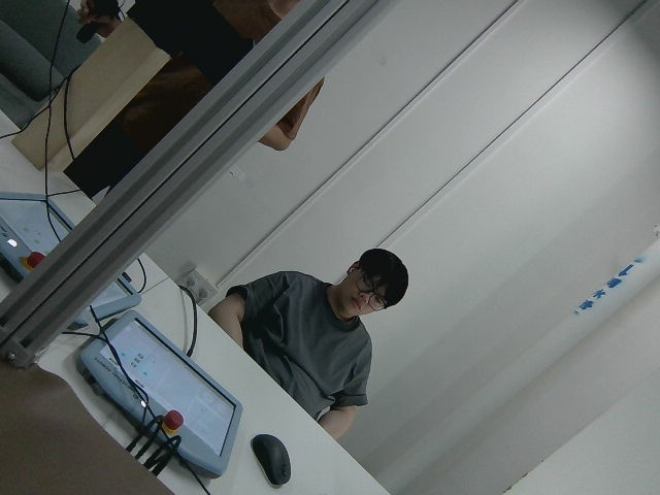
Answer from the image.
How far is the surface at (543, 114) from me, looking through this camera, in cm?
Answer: Roughly 235.3 centimeters from the viewpoint.
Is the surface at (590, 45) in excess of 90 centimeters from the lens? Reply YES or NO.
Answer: YES
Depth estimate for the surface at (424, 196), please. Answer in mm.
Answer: Maybe 2411 millimeters.
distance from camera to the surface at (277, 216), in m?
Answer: Close to 2.413 meters.
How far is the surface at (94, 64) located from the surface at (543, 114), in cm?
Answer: About 205.4 centimeters apart.
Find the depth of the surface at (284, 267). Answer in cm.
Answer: About 245.9 centimeters from the camera.
